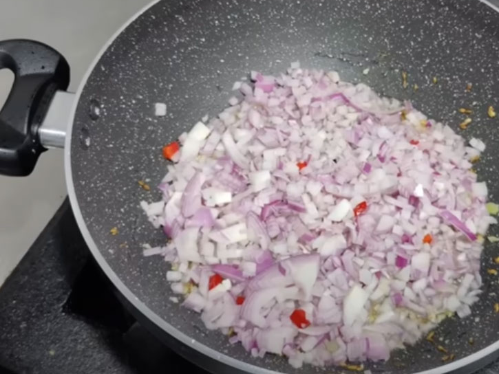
### Measure the width of the chopped onion at (323, 219) from the image. (Unit: centimeters) Just the number.
17.0

### Give the depth of the chopped onion at (323, 219) relative to the camera. (Unit: centimeters) Just the number.
44.0

